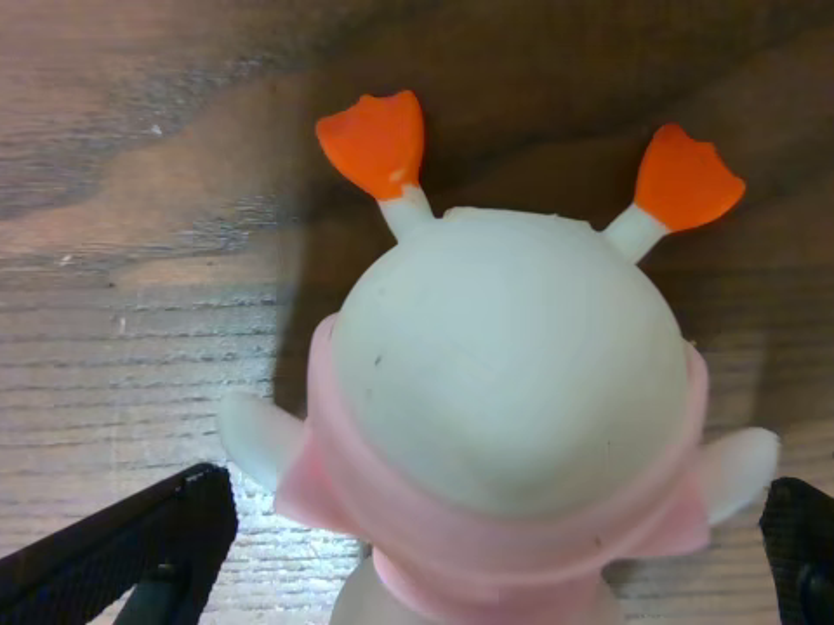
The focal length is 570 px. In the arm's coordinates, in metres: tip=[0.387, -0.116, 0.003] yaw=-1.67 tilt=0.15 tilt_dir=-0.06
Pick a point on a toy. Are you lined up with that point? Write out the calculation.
Toy: pixel (492, 450)
Where the gripper would land: (492, 516)
Error right in the picture ≈ 0.000 m
Error up in the picture ≈ 0.025 m
Picture right, in the arm's axes = (cos(yaw), sin(yaw)) = (cos(-1.67), sin(-1.67)) = (-0.099, -0.995)
Picture up, in the arm's axes = (-sin(yaw), cos(yaw)) = (0.995, -0.099)
Move = error right × picture right + error up × picture up = 0.000 × (-0.099, -0.995) + 0.025 × (0.995, -0.099) = (0.025, -0.002) m
Goal = tip + move = (0.387, -0.116) + (0.025, -0.002) = (0.412, -0.118) m
Length of the move = √(0.025² + (-0.002)²) = 0.025 m
Lined up (within 0.02 m)? 0.025 ≥ 0.02, so no
